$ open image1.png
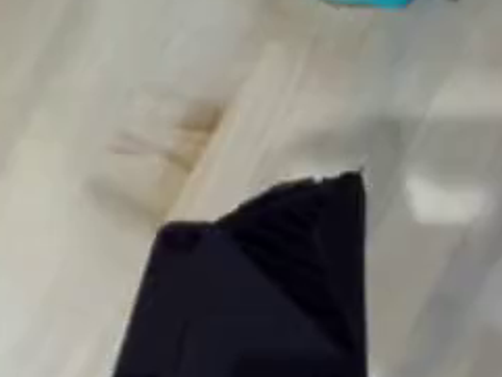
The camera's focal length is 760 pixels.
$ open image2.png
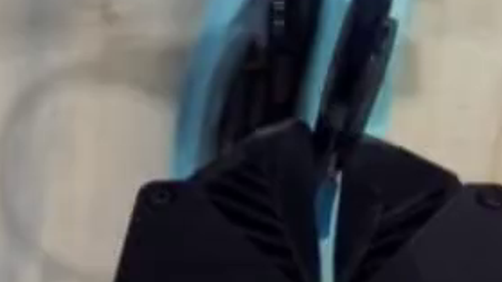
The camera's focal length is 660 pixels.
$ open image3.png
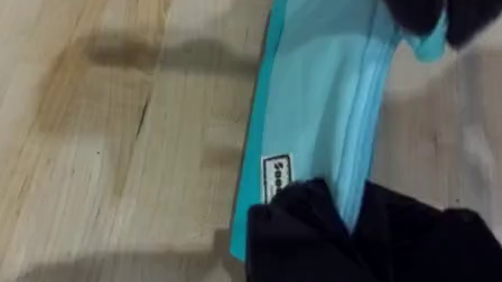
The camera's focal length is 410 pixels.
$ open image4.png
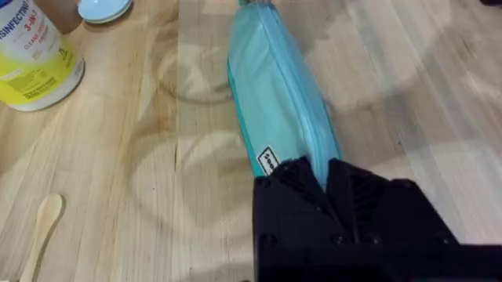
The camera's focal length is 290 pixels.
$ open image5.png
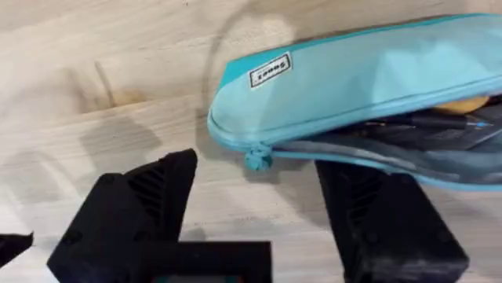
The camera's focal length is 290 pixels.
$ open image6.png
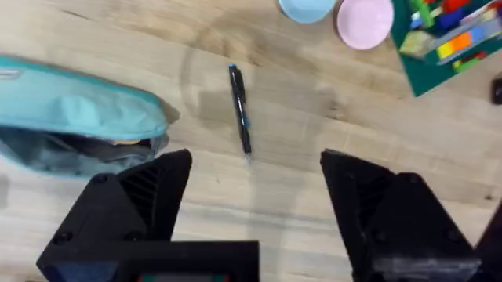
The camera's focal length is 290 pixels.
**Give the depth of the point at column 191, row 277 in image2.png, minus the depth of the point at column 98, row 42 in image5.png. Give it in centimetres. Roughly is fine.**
-13 cm.

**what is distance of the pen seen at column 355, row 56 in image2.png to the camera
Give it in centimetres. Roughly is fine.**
18 cm.

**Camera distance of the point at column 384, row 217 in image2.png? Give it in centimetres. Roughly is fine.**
15 cm.

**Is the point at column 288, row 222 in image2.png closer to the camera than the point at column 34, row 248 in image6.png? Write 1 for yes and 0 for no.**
1

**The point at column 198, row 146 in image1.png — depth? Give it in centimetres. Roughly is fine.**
41 cm.

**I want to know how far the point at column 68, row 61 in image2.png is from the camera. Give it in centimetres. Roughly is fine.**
33 cm.

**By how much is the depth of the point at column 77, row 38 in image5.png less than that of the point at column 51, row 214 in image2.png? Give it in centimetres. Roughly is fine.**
8 cm.

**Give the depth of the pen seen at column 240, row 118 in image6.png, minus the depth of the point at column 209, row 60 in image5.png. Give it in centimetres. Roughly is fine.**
15 cm.

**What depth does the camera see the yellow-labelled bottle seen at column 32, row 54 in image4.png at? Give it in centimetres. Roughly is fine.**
31 cm.

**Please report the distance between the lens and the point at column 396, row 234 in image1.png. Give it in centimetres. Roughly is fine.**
38 cm.

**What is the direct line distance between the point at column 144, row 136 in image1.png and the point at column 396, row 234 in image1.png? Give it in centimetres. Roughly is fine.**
14 cm.

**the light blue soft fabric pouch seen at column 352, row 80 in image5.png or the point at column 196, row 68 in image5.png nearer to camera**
The light blue soft fabric pouch seen at column 352, row 80 in image5.png.

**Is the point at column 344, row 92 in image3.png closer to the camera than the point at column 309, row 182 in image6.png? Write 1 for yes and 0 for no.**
1

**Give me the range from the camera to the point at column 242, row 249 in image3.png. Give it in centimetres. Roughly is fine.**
24 cm.

